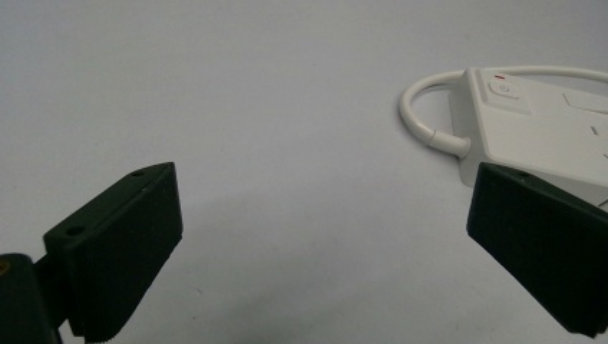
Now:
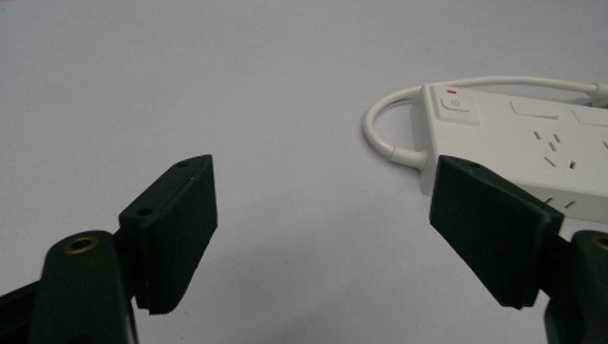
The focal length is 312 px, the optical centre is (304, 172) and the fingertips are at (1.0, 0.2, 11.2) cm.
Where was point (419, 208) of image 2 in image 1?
[460, 200]
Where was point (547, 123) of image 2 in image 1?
[604, 119]
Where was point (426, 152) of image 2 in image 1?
[470, 139]
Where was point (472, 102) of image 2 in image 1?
[522, 90]
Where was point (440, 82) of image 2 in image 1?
[486, 67]
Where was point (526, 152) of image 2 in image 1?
[583, 148]
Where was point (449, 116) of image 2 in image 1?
[497, 102]
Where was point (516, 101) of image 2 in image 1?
[570, 93]
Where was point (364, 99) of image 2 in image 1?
[401, 81]
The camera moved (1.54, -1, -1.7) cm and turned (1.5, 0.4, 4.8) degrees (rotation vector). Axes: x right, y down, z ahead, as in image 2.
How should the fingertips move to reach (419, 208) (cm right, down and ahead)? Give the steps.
In image 1: (460, 200)
Lens distortion: small
With the camera's turn undone = (460, 200) rotated by (-1.5, -0.4, -4.8) degrees = (460, 195)
Parallax in x = 460 − 419 = 41 px
Pixels from centre = 460 − 304 = 156 px
Depth = (focal length × move right − pixels from centre × move ahead) / parallax = (312 × 1.54 − 156 × (-1.7)) / 41 = (480.48 − (-265.2)) / 41 = 745.68 / 41 = 18.2 cm
Right of the camera = (x − centre x) × depth / focal length = (419 − 304) × 18.2 / 312 = 6.7 cm
Down from the camera = (y − centre y) × depth / focal length = (208 − 172) × 18.2 / 312 = 2.1 cm
Offset = (right, down, depth) − fingertips = (6.7, 2.1, 18.2) − (1.0, 0.2, 11.2) = (5.7, 1.9, 7.0) cm
Would closing now pinch that exact spot? no
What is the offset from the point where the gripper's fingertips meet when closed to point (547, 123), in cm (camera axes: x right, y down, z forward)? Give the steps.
In image 1: (604, 119)
Lens distortion: small
With the camera's turn undone = (604, 119) rotated by (-1.5, -0.4, -4.8) degrees = (593, 103)
Parallax in x = 593 − 547 = 46 px
Pixels from centre = 593 − 304 = 289 px
Depth = (focal length × move right − pixels from centre × move ahead) / parallax = (312 × 1.54 − 289 × (-1.7)) / 46 = (480.48 − (-491.3)) / 46 = 971.78 / 46 = 21.1 cm
Right of the camera ≈ 16.6 cm
Down from the camera ≈ -3.3 cm
Offset = (right, down, depth) − fingertips = (16.6, -3.3, 21.1) − (1.0, 0.2, 11.2) = (15.6, -3.5, 9.9) cm
Would closing now pinch that exact spot? no
